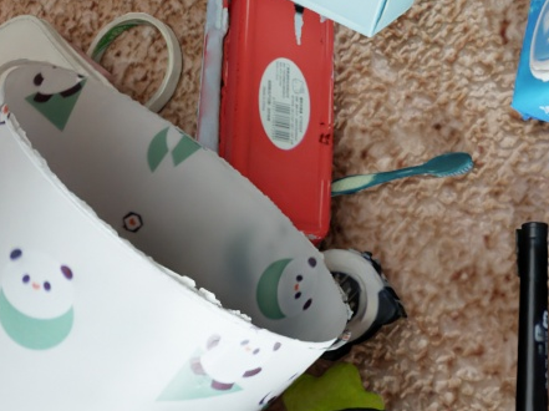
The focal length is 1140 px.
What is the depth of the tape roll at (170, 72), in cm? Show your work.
Opposite edges: (101, 29), (175, 92)
Actual size: about 7.5 cm
Size in the image = sqrt((175 - 101)^2 + (92 - 29)^2) = 97 px
Distance = focal length * actual size / size in the image = 1140 * 7.5 / 97 = 88.1 cm
